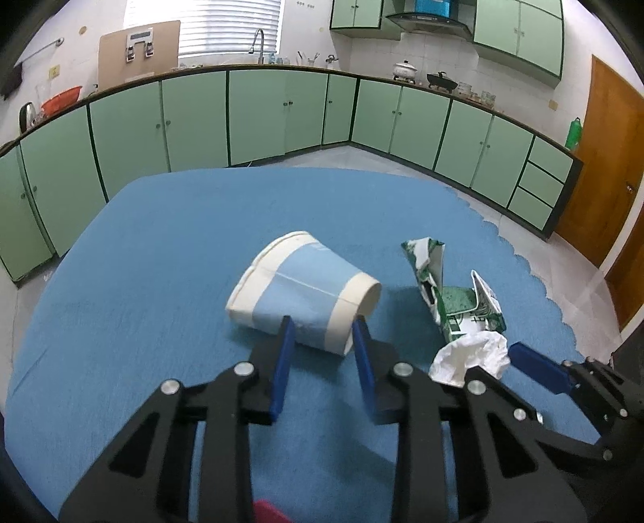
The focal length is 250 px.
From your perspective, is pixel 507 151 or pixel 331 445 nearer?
pixel 331 445

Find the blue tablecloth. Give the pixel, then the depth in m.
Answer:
(161, 250), 0.203 m

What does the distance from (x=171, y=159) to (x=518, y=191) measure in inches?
98.88

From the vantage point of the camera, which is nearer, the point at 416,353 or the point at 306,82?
the point at 416,353

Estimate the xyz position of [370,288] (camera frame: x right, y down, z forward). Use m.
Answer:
(0.025, 0.013, 0.134)

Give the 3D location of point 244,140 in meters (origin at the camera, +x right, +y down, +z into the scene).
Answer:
(-0.559, -0.870, 1.519)

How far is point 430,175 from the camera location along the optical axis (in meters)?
1.995

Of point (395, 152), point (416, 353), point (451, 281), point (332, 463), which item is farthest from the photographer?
point (395, 152)

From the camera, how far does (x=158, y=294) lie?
0.541 feet

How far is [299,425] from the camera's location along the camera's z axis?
0.111 m

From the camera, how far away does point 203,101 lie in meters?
1.119

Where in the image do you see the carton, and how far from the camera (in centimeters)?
(451, 294), 18.3 centimeters

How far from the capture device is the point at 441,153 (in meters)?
1.816

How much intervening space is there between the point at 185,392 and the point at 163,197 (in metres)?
0.307

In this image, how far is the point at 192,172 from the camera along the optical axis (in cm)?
34.2

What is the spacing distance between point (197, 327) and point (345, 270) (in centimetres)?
10.7

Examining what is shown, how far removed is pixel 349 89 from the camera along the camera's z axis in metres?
1.948

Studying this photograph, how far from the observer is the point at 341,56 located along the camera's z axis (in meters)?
2.163

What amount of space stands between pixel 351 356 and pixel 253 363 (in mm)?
79
